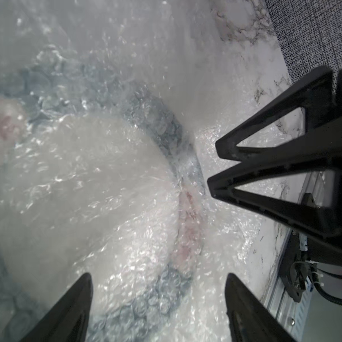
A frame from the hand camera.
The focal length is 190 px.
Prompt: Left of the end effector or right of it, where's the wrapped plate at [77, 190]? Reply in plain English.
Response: Left, no doubt.

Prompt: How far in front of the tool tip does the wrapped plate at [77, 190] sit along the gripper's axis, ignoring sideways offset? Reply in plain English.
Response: Roughly 5.0 cm ahead of the tips.

